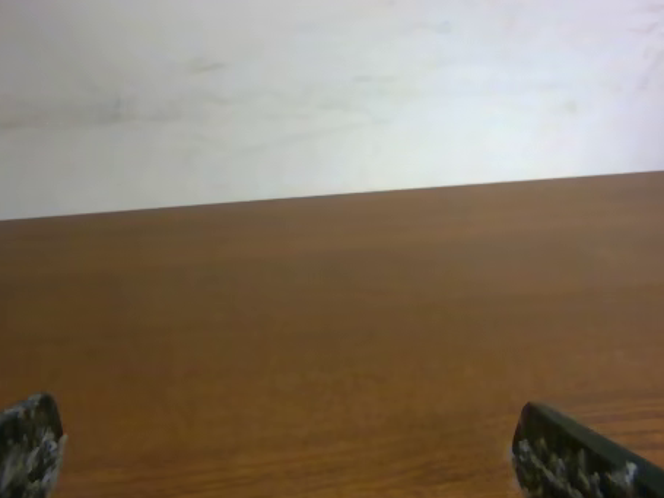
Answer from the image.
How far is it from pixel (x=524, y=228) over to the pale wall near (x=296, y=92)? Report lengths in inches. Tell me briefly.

From pixel (x=524, y=228) to the pale wall near (x=296, y=92) it is 12.0 inches.

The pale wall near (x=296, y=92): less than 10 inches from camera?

no

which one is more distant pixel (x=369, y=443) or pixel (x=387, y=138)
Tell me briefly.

Comparing pixel (x=387, y=138) and pixel (x=369, y=443), the more distant object is pixel (x=387, y=138).

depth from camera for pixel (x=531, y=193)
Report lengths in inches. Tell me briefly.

The estimated depth of pixel (x=531, y=193) from the camera is 24.7 inches.

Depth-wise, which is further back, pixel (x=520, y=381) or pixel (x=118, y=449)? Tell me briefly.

Of pixel (x=520, y=381) and pixel (x=118, y=449), the more distant from the viewpoint is pixel (x=520, y=381).

